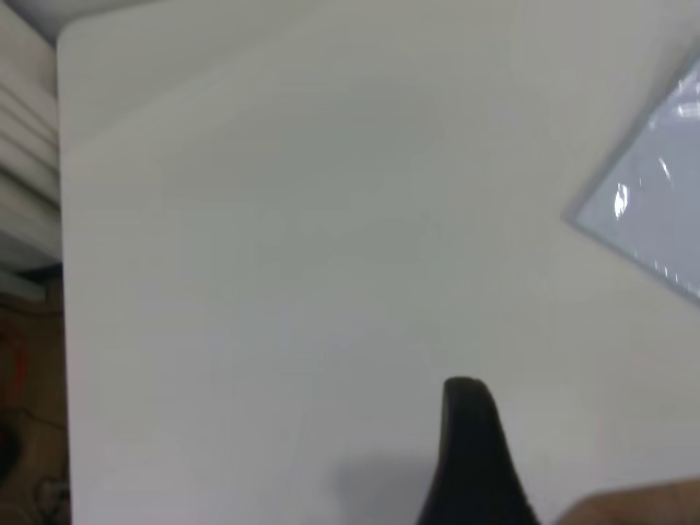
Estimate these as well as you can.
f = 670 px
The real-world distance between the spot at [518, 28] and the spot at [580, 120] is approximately 11.6 cm.
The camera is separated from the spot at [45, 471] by 148.7 cm.
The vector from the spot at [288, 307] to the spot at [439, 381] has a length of 15.5 cm.
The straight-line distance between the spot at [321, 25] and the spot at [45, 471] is 123.3 cm.
